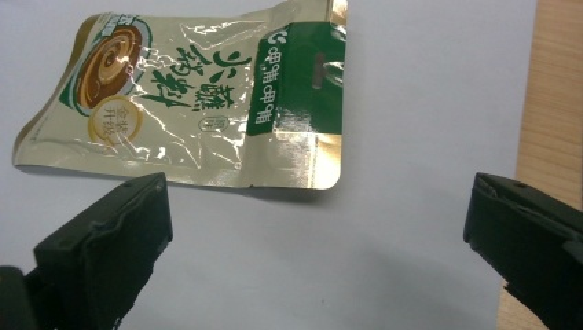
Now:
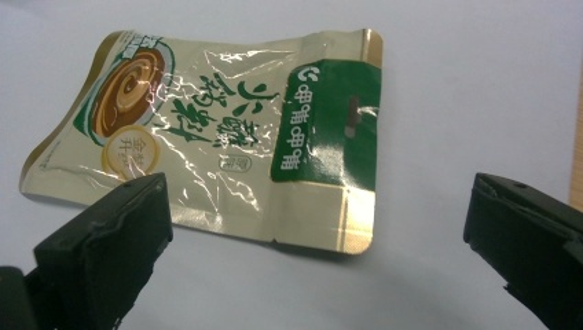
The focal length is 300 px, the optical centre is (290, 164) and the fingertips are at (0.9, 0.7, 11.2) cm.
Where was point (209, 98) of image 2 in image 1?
[187, 68]
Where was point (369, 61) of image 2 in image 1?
[334, 20]
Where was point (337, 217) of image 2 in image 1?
[307, 159]
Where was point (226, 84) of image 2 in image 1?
[202, 54]
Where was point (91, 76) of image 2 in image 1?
[74, 56]
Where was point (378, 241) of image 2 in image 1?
[348, 180]
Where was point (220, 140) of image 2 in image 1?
[199, 105]
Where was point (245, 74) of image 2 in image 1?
[220, 45]
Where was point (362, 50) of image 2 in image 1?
[327, 11]
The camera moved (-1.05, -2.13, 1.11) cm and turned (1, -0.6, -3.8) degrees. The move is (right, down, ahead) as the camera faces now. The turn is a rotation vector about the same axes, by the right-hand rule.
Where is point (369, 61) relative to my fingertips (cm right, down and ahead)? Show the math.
In image 1: (334, 20)
Lens distortion: small
With the camera's turn undone = (334, 20) rotated by (-1, 0.6, 3.8) degrees = (346, 29)
Shift in y = 29 - 61 = -32 px
Pixels from centre = 29 - 164 = -135 px
Depth = (focal length · move down - pixels from centre · move ahead) / shift = (300 · (-2.13) - (-135) · 1.11) / (-32) = (-639 - (-149.85)) / (-32) = -489.15 / (-32) = 15.3 cm
Right of the camera = (x - centre x) · depth / focal length = (369 - 290) · 15.3 / 300 = 4.0 cm
Down from the camera = (y - centre y) · depth / focal length = (61 - 164) · 15.3 / 300 = -5.3 cm
From the fingertips = (right, down, depth) - fingertips = (4.0, -5.3, 15.3) - (0.9, 0.7, 11.2) = (3.1, -6.0, 4.1) cm
Is that point where the fingertips would close? no
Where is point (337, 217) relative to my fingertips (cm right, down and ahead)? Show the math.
In image 1: (307, 159)
Lens distortion: small
With the camera's turn undone = (307, 159) rotated by (-1, 0.6, 3.8) degrees = (310, 165)
Shift in y = 165 - 217 = -52 px
Pixels from centre = 165 - 164 = 1 px
Depth = (focal length · move down - pixels from centre · move ahead) / shift = (300 · (-2.13) - 1 · 1.11) / (-52) = (-639 - 1.11) / (-52) = -640.11 / (-52) = 12.3 cm
Right of the camera = (x - centre x) · depth / focal length = (337 - 290) · 12.3 / 300 = 1.9 cm
Down from the camera = (y - centre y) · depth / focal length = (217 - 164) · 12.3 / 300 = 2.2 cm
From the fingertips = (right, down, depth) - fingertips = (1.9, 2.2, 12.3) - (0.9, 0.7, 11.2) = (1.0, 1.5, 1.1) cm
Is that point where the fingertips would close? maybe
